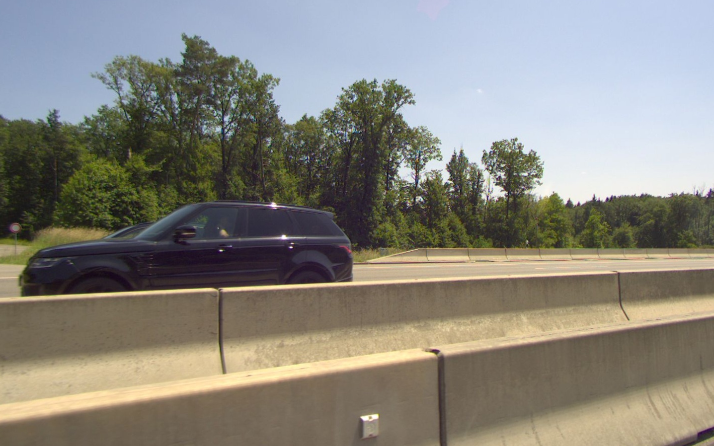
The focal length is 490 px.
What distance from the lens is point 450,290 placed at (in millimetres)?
5713

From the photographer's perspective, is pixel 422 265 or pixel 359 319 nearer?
pixel 359 319

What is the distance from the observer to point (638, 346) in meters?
3.59

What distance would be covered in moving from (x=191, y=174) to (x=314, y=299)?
43776 mm

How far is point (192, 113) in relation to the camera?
5127 cm

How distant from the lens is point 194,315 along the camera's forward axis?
13.5 feet

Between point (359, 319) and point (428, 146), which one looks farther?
point (428, 146)

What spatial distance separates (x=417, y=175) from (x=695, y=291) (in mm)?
68383

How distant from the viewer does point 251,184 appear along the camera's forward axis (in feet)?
210

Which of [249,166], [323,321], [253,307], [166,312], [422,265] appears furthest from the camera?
[249,166]

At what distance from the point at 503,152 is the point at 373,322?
78091 millimetres

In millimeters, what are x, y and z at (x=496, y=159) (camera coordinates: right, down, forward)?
(22575, -9932, 80308)

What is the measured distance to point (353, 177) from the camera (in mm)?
59699

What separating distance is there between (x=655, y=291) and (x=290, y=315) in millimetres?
6416

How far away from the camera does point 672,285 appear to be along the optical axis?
828 cm

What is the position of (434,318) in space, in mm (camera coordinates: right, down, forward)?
(867, 1033, 5547)

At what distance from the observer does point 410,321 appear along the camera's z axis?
5358 millimetres

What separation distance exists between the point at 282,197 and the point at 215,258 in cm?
4531

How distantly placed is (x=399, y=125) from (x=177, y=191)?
1463 inches

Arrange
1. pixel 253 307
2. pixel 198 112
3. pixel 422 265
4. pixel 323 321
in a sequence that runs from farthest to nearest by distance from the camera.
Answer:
pixel 198 112
pixel 422 265
pixel 323 321
pixel 253 307

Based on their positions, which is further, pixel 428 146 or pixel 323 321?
pixel 428 146

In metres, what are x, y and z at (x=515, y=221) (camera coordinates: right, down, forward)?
(24.85, -0.30, 78.04)

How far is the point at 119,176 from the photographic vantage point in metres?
41.5
